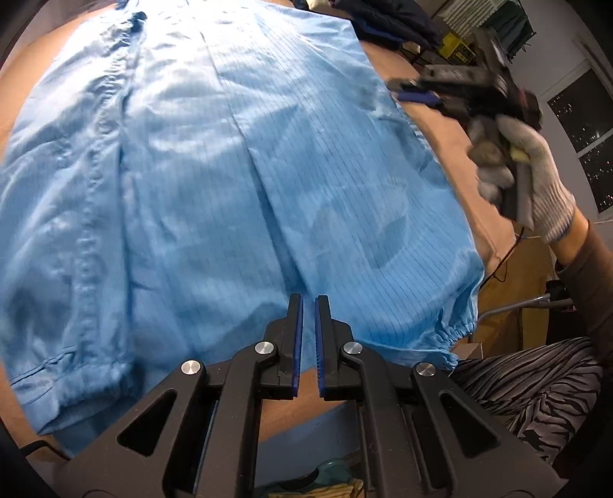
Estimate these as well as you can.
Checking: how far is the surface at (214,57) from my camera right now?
Maybe 0.175 meters.
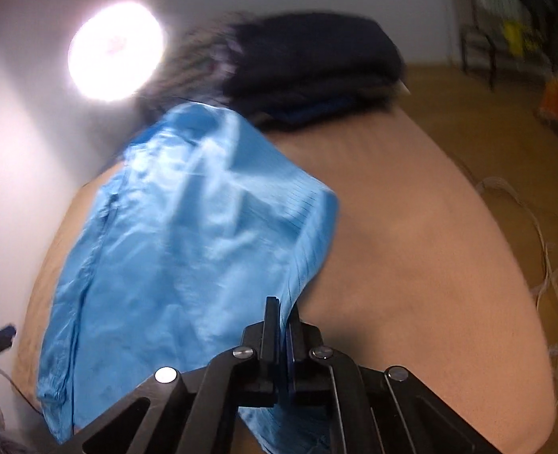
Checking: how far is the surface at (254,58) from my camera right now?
Maybe 0.318 meters.
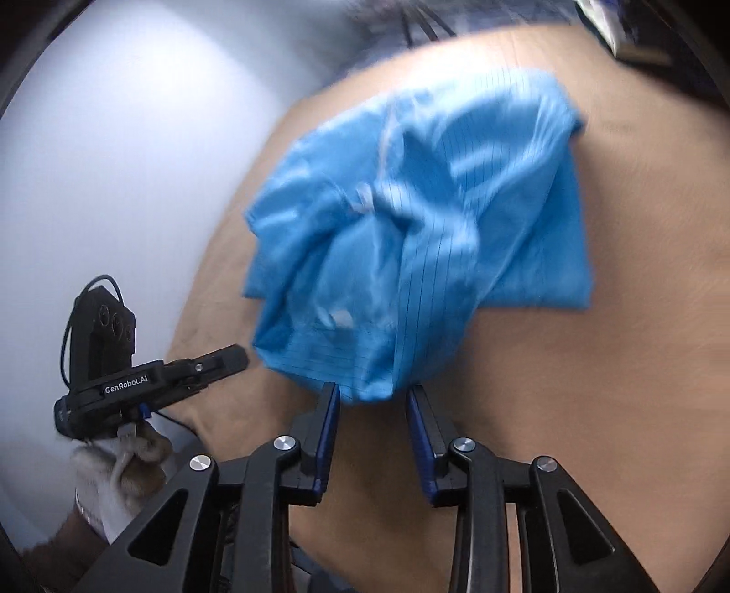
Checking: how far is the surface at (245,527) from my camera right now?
Maybe 0.044 meters.
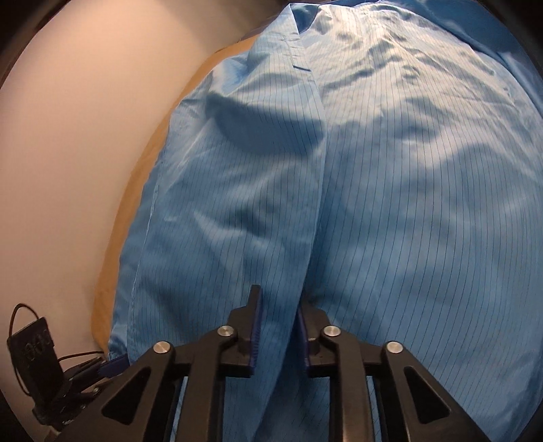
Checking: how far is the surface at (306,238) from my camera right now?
Maybe 0.118 meters.
